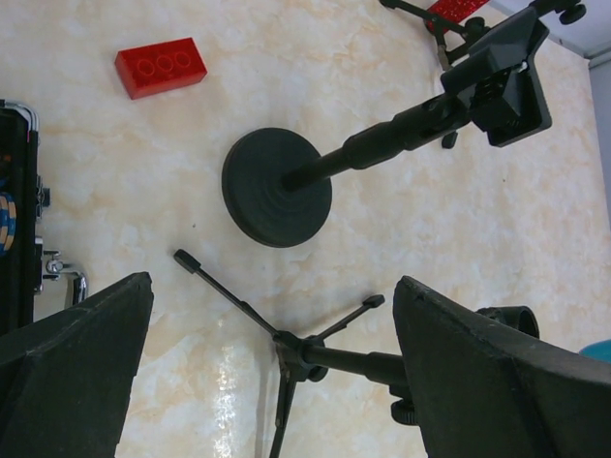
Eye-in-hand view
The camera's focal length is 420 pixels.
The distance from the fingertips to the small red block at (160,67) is 25 centimetres.
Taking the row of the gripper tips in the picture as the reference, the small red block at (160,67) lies above it.
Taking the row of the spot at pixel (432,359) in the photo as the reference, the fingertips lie above it.
